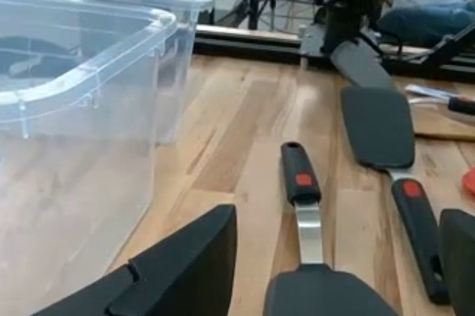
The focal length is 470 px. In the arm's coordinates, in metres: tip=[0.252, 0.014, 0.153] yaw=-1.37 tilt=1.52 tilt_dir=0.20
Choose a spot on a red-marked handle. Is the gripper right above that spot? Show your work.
Red-marked handle: pixel (301, 175)
Going straight down, the gripper lands: below the picture
Error right in the picture ~ -0.005 m
Error up in the picture ~ 0.261 m
Picture right, in the arm's axes = (cos(yaw), sin(yaw)) = (cos(-1.37), sin(-1.37)) = (0.199, -0.980)
Picture up, in the arm's axes = (-sin(yaw), cos(yaw)) = (0.980, 0.199)
Move = error right * picture right + error up * picture up = -0.005 * (0.199, -0.980) + 0.261 * (0.980, 0.199) = (0.255, 0.057) m
Goal = tip + move = (0.252, 0.014) + (0.255, 0.057) = (0.507, 0.071) m
Distance to move = sqrt(0.255**2 + 0.057**2) = 0.261 m
Lined up (within 0.02 m)? 0.261 >= 0.02, so no
